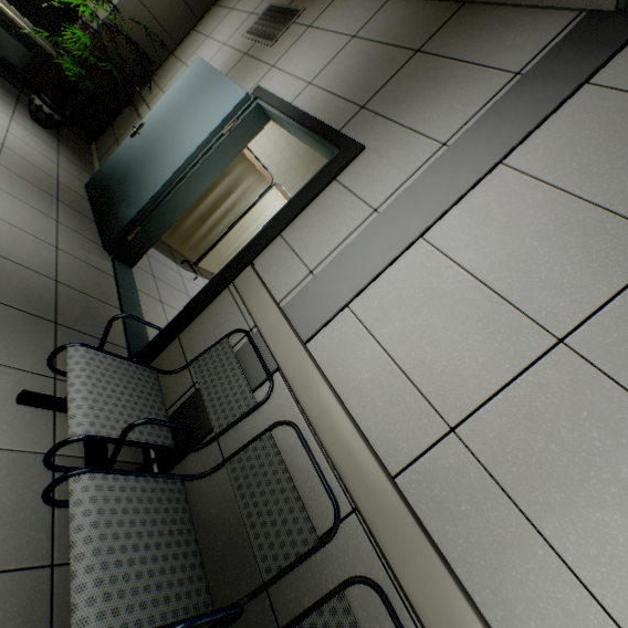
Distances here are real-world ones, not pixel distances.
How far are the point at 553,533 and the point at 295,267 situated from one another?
165 cm

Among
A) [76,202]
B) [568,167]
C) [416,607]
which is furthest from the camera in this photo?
[76,202]

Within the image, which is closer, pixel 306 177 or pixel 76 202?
pixel 76 202

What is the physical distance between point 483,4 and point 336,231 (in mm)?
1692

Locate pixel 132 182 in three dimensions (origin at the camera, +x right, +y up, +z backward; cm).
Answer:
(-188, 136, -379)

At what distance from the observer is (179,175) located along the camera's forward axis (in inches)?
136

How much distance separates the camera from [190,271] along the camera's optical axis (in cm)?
520

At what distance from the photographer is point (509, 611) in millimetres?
978

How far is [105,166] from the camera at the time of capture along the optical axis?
4311 millimetres

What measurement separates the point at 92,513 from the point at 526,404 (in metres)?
1.47

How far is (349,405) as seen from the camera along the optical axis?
1531 mm

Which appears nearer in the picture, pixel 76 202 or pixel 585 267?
pixel 585 267

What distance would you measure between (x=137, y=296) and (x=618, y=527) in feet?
11.7

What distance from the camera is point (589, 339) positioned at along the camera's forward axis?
115 centimetres

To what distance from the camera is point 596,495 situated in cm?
98

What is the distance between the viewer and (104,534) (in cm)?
112

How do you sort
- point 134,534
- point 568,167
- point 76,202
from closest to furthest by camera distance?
point 134,534, point 568,167, point 76,202

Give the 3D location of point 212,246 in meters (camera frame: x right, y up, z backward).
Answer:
(-1.40, 0.94, -5.00)

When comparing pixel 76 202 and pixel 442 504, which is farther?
pixel 76 202

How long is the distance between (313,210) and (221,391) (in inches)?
48.0

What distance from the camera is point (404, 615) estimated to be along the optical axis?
3.64 ft

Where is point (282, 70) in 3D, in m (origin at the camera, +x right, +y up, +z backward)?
(-0.28, 2.24, -3.34)

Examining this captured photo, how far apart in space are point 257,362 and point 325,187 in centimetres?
117
